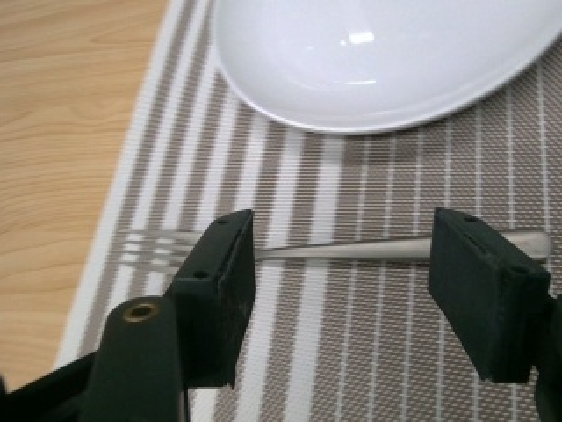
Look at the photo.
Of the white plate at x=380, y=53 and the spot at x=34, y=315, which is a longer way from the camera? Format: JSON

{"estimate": "spot at x=34, y=315"}

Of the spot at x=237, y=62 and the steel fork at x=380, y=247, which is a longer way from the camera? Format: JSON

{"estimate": "spot at x=237, y=62"}

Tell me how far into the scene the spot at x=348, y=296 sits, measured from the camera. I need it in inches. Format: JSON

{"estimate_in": 6.6}

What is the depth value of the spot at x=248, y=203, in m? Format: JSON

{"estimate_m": 0.204}

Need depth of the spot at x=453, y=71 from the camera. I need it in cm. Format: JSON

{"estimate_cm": 17.7}

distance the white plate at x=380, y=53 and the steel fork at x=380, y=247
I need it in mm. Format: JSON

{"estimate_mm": 105}

